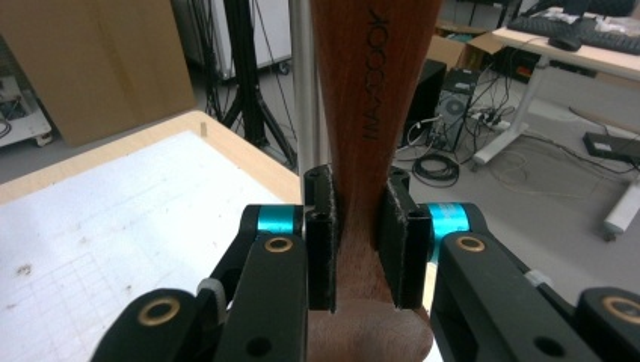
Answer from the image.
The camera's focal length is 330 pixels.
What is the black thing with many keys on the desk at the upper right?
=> A computer keyboard
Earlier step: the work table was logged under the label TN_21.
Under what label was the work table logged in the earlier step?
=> The work table was logged under the label TN_21.
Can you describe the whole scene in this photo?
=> A black gripper with shiny blue parts is holding a brown wooden object with lettering on it. Behind it is a table with a wooden edge and a white surface, in a room with a grey floor. Cables, cardboard boxes and a desk with a keyboard are in the background.
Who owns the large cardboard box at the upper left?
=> I can't tell who owns the cardboard box from the photo.
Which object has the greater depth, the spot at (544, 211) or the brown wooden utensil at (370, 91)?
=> The spot at (544, 211).
